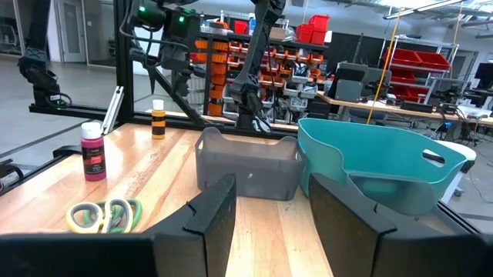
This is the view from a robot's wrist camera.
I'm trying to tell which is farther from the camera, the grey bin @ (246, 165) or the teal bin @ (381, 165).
The teal bin.
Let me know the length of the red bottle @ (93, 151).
About 10.4 centimeters.
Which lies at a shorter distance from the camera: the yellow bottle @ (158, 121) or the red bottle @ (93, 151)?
The red bottle.
